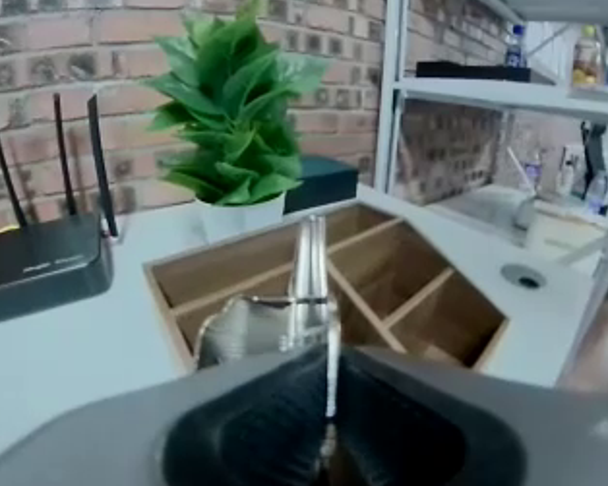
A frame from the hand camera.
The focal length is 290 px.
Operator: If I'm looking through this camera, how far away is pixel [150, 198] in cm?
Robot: The depth is 51.6 cm.
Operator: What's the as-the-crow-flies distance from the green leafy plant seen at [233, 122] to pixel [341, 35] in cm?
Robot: roughly 51.2 cm
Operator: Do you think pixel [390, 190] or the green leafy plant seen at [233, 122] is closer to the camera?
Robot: The green leafy plant seen at [233, 122] is closer.
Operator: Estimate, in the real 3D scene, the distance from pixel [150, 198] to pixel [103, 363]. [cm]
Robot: ~36.2 cm
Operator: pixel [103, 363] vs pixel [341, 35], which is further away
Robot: Pixel [341, 35] is farther.
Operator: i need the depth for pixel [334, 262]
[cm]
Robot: 20.1 cm from the camera.
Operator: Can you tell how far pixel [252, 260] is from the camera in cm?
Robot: Depth: 21.0 cm.
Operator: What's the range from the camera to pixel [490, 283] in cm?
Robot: It's roughly 33.6 cm from the lens.
